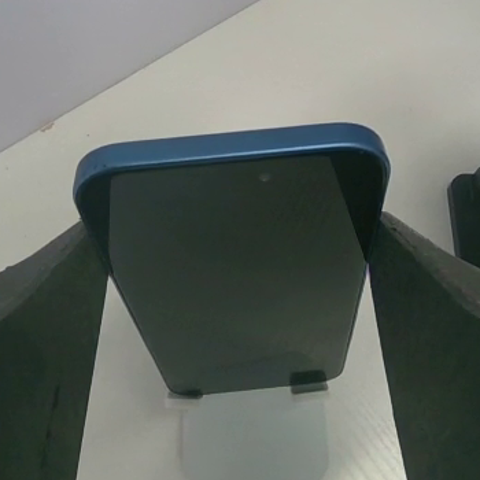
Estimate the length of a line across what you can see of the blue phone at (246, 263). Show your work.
True size ≈ 7.0 cm
Opposite edges: (109, 276), (372, 252)
Size in the image = √((372 − 109)² + (276 − 252)²) = 264 px
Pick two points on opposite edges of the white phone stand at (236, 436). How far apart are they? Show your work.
True size ≈ 6.9 cm
Opposite edges: (180, 436), (328, 436)
Size in the image = 328 − 180 = 148 px
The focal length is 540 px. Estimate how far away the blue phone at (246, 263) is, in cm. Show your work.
Distance from the camera = focal length × true size ÷ size in the image = 540 × 7.0 ÷ 264 = 14.3 cm
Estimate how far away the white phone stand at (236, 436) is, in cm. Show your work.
Distance from the camera = focal length × true size ÷ size in the image = 540 × 6.9 ÷ 148 = 25.2 cm
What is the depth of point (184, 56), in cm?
36.4
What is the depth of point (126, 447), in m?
0.251
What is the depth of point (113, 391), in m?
0.264
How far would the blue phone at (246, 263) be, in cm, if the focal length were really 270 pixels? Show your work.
Distance from the camera = focal length × true size ÷ size in the image = 270 × 7.0 ÷ 264 = 7.2 cm
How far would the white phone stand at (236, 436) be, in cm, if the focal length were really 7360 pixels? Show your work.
Distance from the camera = focal length × true size ÷ size in the image = 7360 × 6.9 ÷ 148 = 343.1 cm
